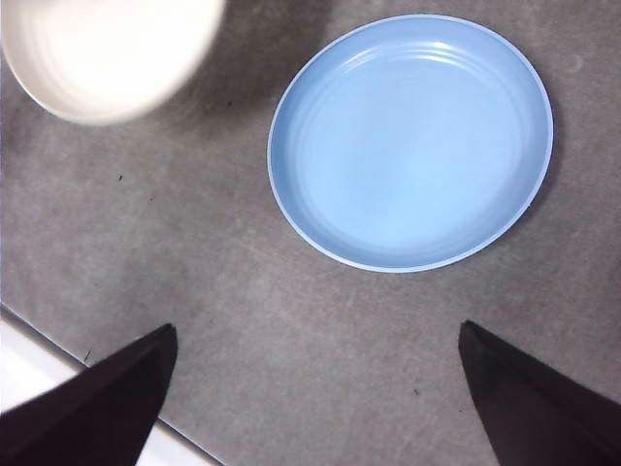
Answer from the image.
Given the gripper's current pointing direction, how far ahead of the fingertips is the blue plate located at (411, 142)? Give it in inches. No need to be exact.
approximately 9 inches
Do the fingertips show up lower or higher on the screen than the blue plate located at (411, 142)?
lower
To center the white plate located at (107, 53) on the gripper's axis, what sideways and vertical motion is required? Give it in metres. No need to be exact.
left by 0.17 metres; up by 0.08 metres
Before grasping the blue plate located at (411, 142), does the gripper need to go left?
no
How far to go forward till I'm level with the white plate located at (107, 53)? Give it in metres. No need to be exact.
approximately 0.28 metres
